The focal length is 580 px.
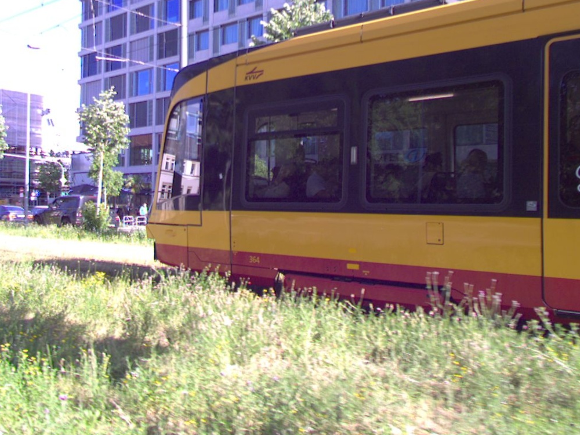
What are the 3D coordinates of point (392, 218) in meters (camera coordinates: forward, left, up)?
(6.14, -1.05, -0.01)

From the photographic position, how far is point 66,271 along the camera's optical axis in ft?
35.1

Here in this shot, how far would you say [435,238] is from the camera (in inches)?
232

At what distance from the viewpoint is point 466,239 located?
5.72 m

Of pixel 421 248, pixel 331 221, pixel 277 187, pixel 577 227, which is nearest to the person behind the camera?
pixel 577 227

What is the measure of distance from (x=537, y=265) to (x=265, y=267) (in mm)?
3044

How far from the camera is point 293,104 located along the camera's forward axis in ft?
22.7

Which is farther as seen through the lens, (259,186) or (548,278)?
(259,186)

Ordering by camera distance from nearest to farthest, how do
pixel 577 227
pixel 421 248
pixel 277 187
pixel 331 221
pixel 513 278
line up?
pixel 577 227 < pixel 513 278 < pixel 421 248 < pixel 331 221 < pixel 277 187

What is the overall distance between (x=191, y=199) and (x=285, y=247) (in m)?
1.75

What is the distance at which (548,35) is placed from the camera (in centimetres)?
539

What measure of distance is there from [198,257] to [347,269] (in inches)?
90.4

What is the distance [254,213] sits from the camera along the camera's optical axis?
23.7 feet

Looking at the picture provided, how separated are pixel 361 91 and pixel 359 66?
0.28m

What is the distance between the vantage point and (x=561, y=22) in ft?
17.4

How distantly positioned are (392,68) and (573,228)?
231 centimetres

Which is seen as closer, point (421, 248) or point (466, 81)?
point (466, 81)

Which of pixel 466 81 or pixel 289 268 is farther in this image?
pixel 289 268

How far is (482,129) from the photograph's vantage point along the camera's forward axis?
6.02m

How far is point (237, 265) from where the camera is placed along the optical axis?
7617 millimetres

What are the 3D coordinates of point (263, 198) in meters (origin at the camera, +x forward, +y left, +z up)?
(7.16, 0.34, 0.23)

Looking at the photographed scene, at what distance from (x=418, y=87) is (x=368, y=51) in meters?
0.70

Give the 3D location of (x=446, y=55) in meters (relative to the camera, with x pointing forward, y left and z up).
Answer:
(5.77, -1.53, 1.55)
